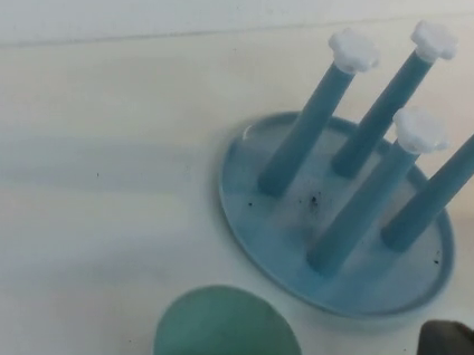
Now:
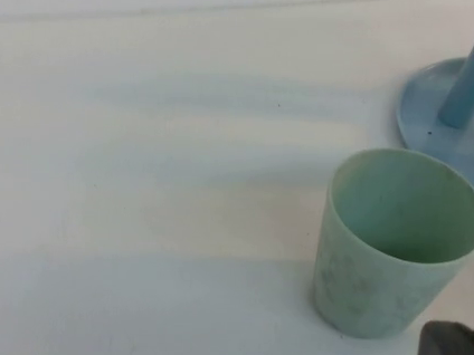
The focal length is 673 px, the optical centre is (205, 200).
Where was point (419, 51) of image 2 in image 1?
[241, 100]
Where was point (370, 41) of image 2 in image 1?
[193, 88]
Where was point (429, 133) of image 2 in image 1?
[250, 204]
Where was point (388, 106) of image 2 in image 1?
[211, 170]
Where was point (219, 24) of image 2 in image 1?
[30, 67]
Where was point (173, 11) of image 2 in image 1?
out of view
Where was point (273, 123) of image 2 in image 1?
[92, 199]
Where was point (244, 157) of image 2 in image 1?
[60, 247]
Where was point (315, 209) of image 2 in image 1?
[138, 308]
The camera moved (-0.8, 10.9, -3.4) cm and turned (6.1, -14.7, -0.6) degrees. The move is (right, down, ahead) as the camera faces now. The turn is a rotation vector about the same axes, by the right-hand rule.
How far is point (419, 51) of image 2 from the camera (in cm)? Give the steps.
Same point in image 1: (241, 100)
Lens distortion: small
Corrected for the turn = (241, 100) rotated by (-6.1, 14.7, 0.6) degrees = (420, 171)
Disparity in y = 171 − 51 = 120 px
Pixels from centre = 171 − 200 = -29 px
Depth = (focal length × move down − pixels from centre × move ahead) / disparity = (673 × 10.9 − (-29) × (-3.4)) / 120 = (7335.7 − 98.6) / 120 = 7237.1 / 120 = 60.3 cm
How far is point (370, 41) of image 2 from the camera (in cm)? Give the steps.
Same point in image 1: (193, 88)
Lens distortion: small
Corrected for the turn = (193, 88) rotated by (-6.1, 14.7, 0.6) degrees = (369, 160)
Disparity in y = 160 − 41 = 119 px
Pixels from centre = 160 − 200 = -40 px
Depth = (focal length × move down − pixels from centre × move ahead) / disparity = (673 × 10.9 − (-40) × (-3.4)) / 119 = (7335.7 − 136) / 119 = 7199.7 / 119 = 60.5 cm
